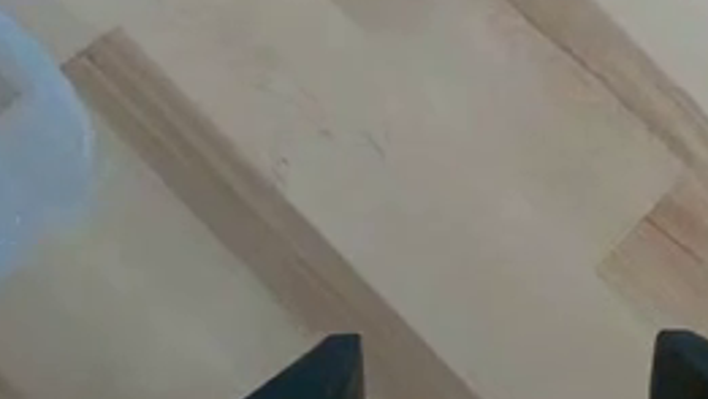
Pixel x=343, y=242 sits 0.220 m from the camera.
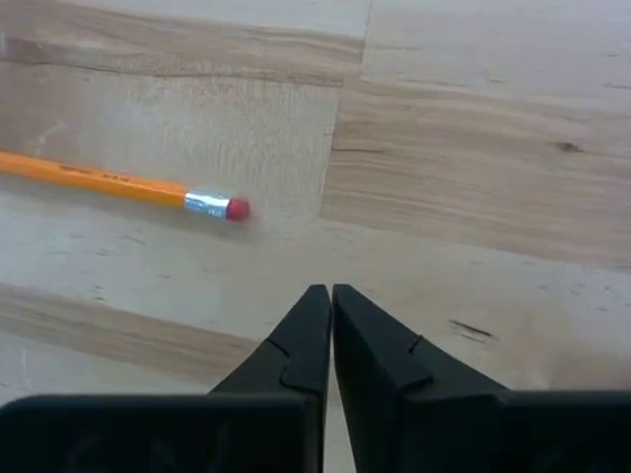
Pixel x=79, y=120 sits 0.144 m from the camera.
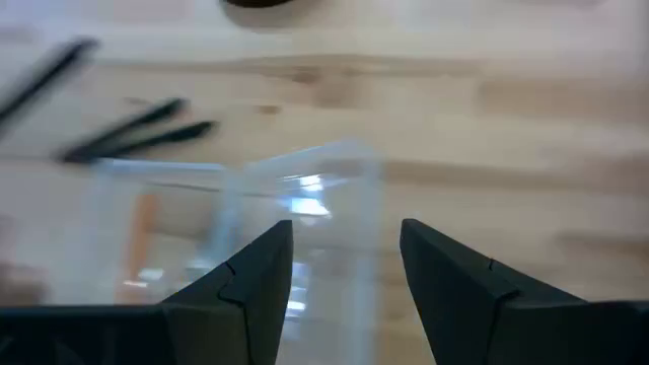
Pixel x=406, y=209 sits 0.262 m from the camera.
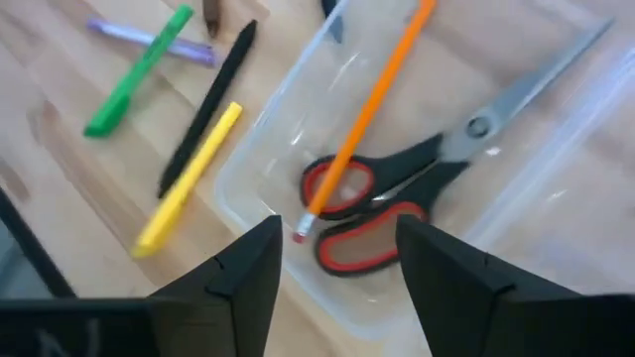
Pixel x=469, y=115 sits 0.180 m from the camera.
